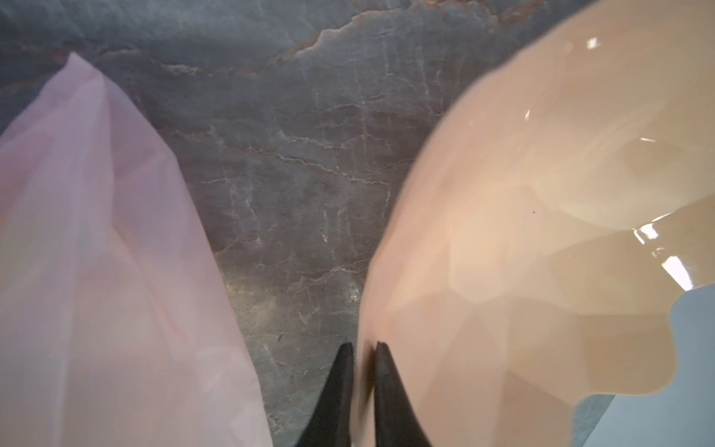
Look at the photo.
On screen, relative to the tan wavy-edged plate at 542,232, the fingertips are lower.
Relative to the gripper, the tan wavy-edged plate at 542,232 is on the right.
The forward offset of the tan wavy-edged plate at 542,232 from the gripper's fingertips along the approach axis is 7.5 cm.
